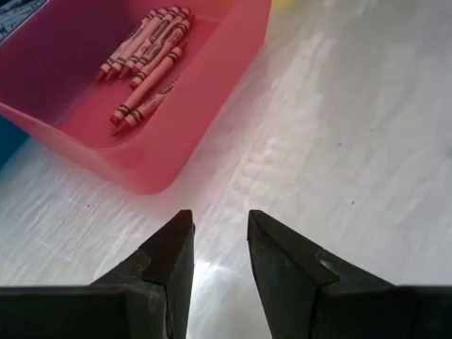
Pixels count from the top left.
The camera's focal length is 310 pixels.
gripper to the pink tray @ (x=31, y=79): go left or go right?
[A] left
[B] right
=> [A] left
How far forward must the end effector still travel before its fingertips draw level with the pink tray @ (x=31, y=79)?
[A] 8.4 inches
[B] 15.2 inches
[C] 4.6 inches
=> [C] 4.6 inches
